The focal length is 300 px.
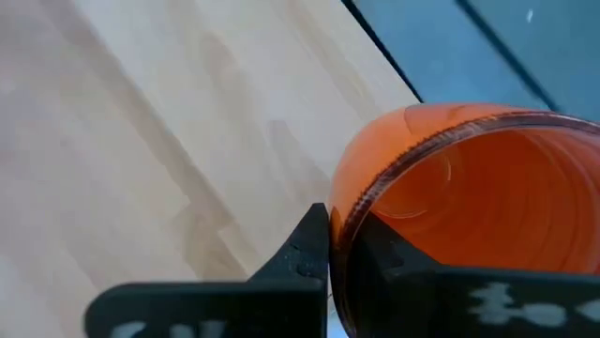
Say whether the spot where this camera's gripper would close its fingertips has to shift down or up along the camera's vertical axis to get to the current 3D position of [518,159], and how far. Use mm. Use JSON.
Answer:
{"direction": "up", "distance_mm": 23}

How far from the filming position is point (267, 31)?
264mm

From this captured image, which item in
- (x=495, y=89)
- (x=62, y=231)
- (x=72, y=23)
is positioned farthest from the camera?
(x=495, y=89)

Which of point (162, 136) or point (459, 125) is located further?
point (162, 136)

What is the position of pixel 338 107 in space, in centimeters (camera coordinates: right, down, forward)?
(3.5, -5.4, 26.3)

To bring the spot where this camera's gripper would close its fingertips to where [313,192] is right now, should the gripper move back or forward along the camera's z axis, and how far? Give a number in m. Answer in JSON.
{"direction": "forward", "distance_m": 0.140}

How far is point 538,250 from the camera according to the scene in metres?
0.124

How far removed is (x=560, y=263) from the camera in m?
0.118

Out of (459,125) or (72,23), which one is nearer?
(459,125)

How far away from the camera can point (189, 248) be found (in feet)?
1.200

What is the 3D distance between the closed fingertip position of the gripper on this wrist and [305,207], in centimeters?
13.8

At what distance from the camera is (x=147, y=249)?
1.176ft

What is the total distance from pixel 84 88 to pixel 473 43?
1.531m

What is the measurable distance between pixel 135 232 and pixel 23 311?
5.37 inches

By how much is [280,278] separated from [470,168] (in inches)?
4.98

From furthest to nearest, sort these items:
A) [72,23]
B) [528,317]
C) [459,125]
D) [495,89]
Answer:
1. [495,89]
2. [72,23]
3. [459,125]
4. [528,317]

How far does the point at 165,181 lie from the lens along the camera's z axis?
0.372 m

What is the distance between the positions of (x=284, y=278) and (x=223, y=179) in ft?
0.619

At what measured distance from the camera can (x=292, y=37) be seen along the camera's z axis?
0.873 ft

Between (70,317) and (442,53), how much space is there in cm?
150.1

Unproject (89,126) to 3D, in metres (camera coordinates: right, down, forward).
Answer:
(-0.254, -0.053, 0.367)

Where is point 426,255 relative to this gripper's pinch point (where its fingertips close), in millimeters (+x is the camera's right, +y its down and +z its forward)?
(18, 1, -40)

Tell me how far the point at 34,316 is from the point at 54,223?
0.329 feet

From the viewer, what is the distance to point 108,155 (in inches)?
14.41

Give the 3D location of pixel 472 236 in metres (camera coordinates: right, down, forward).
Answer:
(0.081, 0.031, 0.142)

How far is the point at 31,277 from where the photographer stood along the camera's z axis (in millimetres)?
336

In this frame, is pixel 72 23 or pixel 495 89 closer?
pixel 72 23
